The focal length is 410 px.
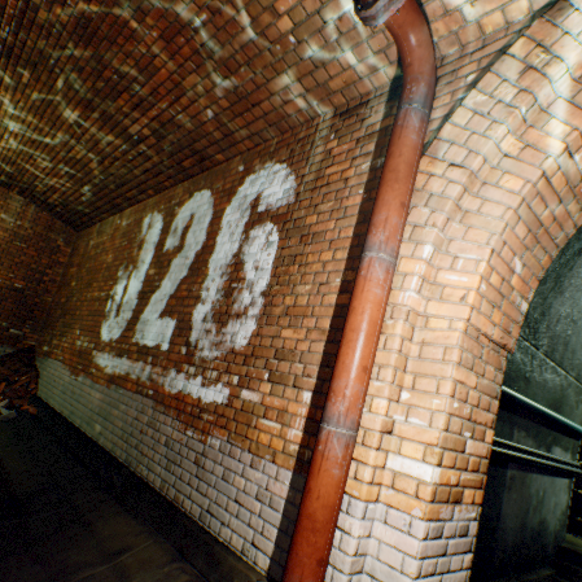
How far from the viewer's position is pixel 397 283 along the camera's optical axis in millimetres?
2473

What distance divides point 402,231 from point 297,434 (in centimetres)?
152

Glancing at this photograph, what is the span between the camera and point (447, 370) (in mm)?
2202

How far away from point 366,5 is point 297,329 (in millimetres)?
2098

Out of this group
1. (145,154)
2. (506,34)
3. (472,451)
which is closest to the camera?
(472,451)

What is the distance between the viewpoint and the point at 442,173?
2526 millimetres

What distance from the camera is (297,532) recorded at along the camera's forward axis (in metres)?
2.04

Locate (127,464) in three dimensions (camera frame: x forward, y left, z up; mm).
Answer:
(4518, 1767, -1906)

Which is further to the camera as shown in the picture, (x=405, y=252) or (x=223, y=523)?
(x=223, y=523)

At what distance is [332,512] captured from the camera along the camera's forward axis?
6.67ft

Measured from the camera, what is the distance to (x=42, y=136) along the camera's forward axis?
699 centimetres

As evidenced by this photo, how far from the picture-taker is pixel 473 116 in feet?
8.22

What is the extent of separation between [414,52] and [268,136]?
224 cm

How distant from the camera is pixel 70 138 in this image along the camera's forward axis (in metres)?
6.68

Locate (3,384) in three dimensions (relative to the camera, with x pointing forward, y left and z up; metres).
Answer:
(8.60, 5.69, -1.90)

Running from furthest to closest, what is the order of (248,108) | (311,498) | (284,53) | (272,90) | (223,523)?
(248,108) > (272,90) > (284,53) > (223,523) > (311,498)

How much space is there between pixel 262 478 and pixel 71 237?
384 inches

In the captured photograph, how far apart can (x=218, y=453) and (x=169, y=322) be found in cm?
208

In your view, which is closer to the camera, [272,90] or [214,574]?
[214,574]

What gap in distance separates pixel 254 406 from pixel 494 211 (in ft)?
7.20

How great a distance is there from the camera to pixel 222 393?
12.0ft

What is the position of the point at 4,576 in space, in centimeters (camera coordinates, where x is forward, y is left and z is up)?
(293, 202, -203)

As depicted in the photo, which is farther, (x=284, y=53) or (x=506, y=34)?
(x=284, y=53)
